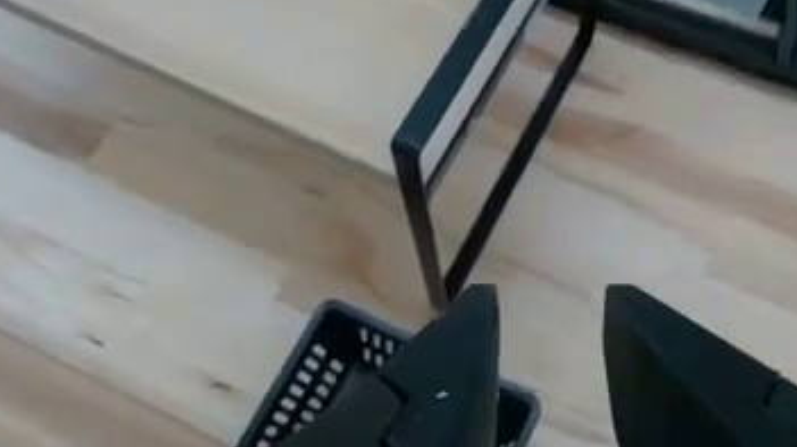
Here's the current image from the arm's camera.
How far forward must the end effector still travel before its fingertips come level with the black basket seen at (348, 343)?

It's 21.7 cm.

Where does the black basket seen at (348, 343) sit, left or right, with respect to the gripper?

Going by the photo, left.

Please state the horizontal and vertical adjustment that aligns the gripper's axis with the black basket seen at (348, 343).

You'd move 7.7 cm left and 14.4 cm down.

